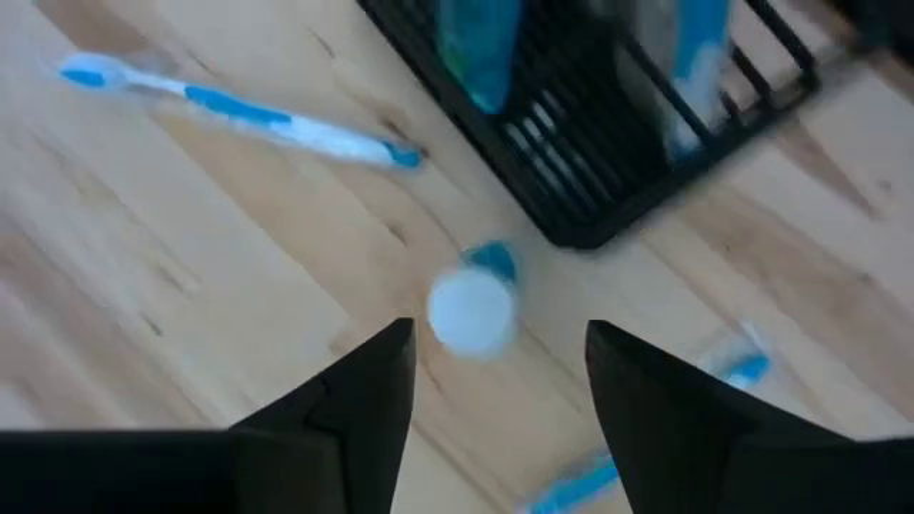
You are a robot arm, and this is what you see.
> What left-right shift would put the TCP in line with the toothbrush at column 100, row 72?
Left 18.0 cm
> Along the approach vector, what's the offset from the TCP to the toothbrush at column 100, row 72?
About 13.9 cm
> Left/right offset of the white cap at column 471, row 299 with respect to the end effector?
Left 0.7 cm
> how far till the fingertips are even with the white cap at column 471, row 299
About 1.1 cm
